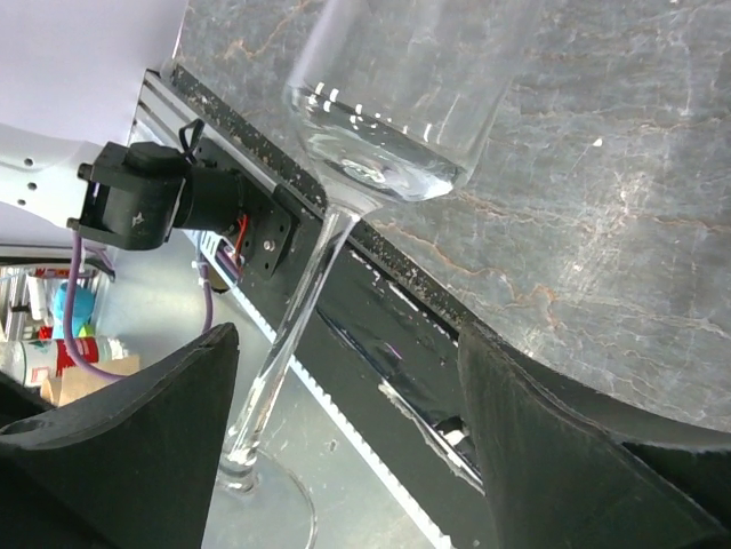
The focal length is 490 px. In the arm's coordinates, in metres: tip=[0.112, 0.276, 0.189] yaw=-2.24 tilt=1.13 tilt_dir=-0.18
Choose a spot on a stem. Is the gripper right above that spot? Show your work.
Stem: at (327, 252)
Spot straight below the gripper: (576, 316)
Error right in the image ≈ -0.010 m
Error up in the image ≈ 0.025 m
Image right, in the arm's axes = (cos(yaw), sin(yaw)) = (cos(-2.24), sin(-2.24)) = (-0.620, -0.784)
Image up, in the arm's axes = (-sin(yaw), cos(yaw)) = (0.784, -0.620)
Move = error right · image right + error up · image up = -0.010 · (-0.620, -0.784) + 0.025 · (0.784, -0.620) = (0.026, -0.008) m
Target = tip + move = (0.112, 0.276) + (0.026, -0.008) = (0.138, 0.268) m
Distance to move = √(0.026² + (-0.008)²) = 0.027 m
Lined up (within 0.02 m)? 0.027 ≥ 0.02, so no
